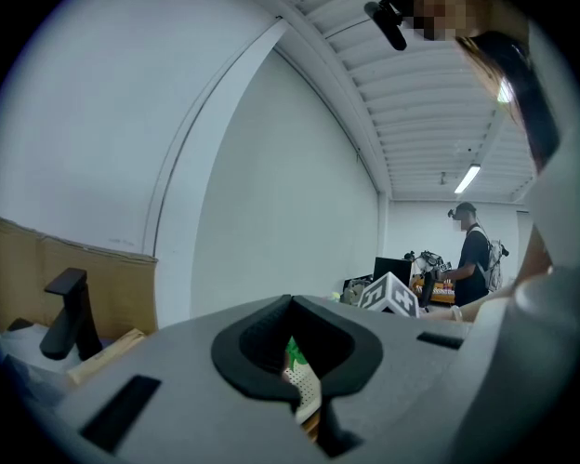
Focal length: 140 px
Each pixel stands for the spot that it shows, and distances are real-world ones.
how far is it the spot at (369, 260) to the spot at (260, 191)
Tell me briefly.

roughly 2.96 m

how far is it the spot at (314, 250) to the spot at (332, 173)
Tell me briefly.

roughly 0.80 m

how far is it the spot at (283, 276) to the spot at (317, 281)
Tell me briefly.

roughly 0.46 m

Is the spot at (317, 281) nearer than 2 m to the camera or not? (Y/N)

Y

